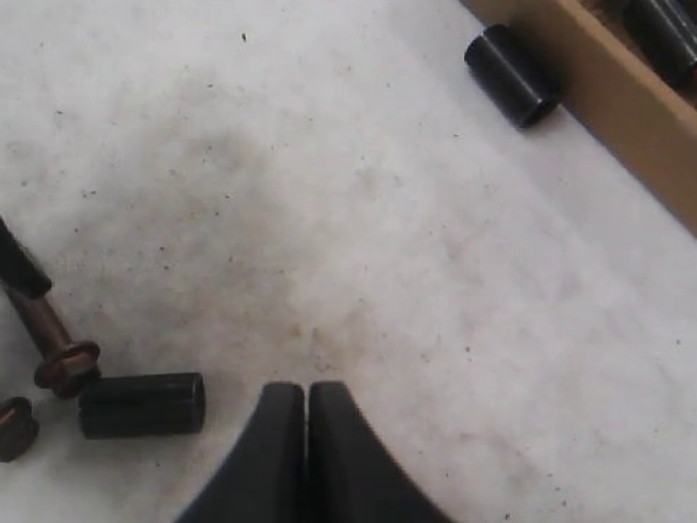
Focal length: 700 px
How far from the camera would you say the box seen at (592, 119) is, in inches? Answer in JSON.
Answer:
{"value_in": 9.7}
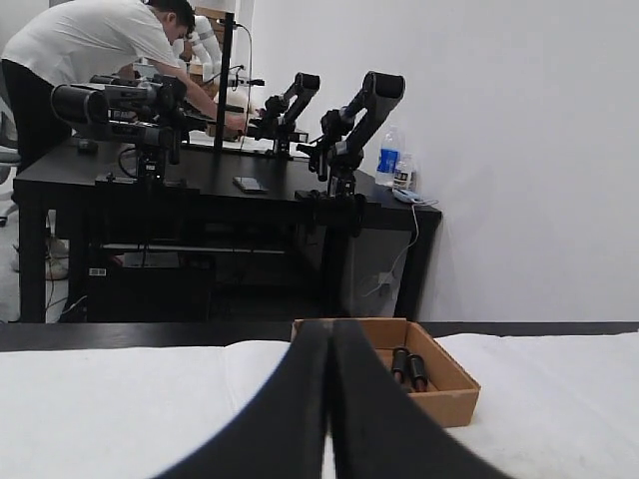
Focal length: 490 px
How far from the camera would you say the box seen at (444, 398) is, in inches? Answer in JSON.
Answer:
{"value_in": 17.9}
